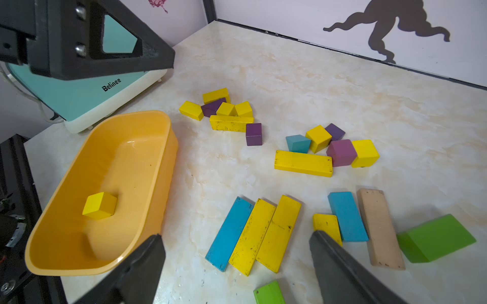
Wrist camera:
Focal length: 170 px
**Relative to my fingertips, how far to the side is the yellow block located at (246, 250)? No need to be exact.**
right 1 cm

**What's the left-right separation from the fingertips to the purple block located at (340, 150)? No need to be exact.**
right 16 cm

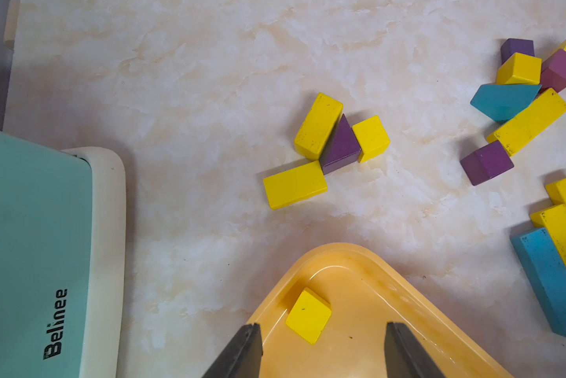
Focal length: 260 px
**Relative to my fingertips, how far to the side is the yellow building block located at (554, 218)? No need to be exact.**
right 23 cm

**What's the left-right separation from the fingertips to the yellow cube located at (308, 316)? No need to be exact.**
left 1 cm

